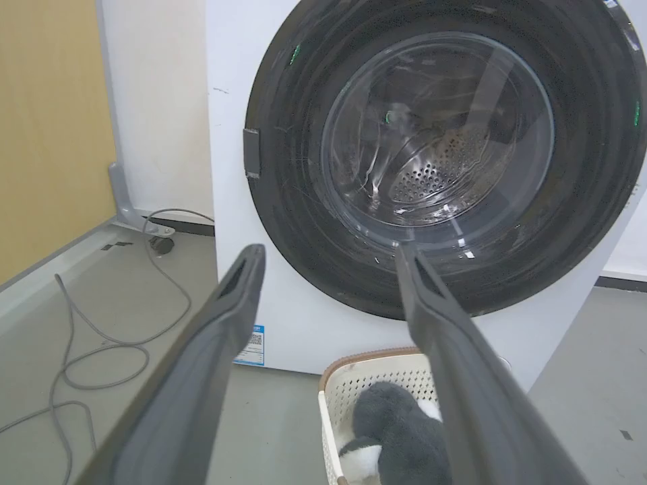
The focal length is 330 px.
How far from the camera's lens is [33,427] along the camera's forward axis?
0.562 m

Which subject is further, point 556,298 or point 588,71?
point 556,298

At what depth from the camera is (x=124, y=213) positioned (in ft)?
3.494

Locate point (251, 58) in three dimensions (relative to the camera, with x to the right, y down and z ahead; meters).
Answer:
(-0.090, -0.226, 0.400)

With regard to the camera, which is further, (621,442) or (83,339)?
(83,339)

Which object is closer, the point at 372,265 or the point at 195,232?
the point at 372,265

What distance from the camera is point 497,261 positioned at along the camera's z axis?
467mm

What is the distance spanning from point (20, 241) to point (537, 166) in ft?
3.479

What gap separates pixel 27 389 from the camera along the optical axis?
0.621m

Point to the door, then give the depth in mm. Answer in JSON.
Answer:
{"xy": [448, 154], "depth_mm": 468}

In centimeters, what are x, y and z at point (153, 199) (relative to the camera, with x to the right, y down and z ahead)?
(-57.2, -14.6, 112.4)

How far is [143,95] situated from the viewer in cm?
95.9

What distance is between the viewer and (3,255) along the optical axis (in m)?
0.734

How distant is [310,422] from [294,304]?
227 millimetres

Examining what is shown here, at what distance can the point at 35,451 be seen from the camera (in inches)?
20.80

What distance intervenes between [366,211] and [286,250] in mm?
140

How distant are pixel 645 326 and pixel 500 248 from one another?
2.818ft

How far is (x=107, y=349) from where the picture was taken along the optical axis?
2.365ft
